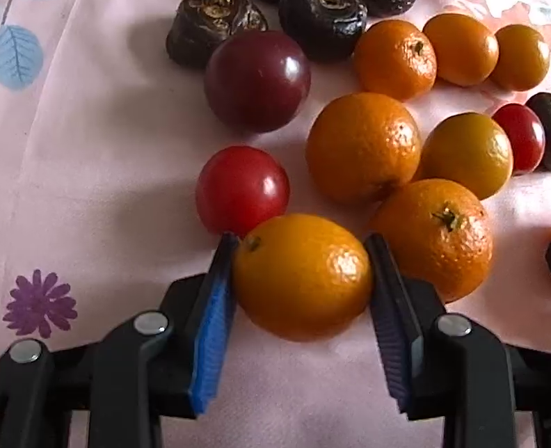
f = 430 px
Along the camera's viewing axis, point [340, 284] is 0.102 m out.
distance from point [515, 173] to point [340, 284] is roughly 0.118 m
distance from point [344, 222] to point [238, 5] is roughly 0.099 m
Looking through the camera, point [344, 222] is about 0.155 m away.
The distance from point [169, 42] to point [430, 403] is 0.161 m.
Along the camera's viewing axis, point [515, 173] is 0.169 m out.
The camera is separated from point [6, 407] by 0.062 m.
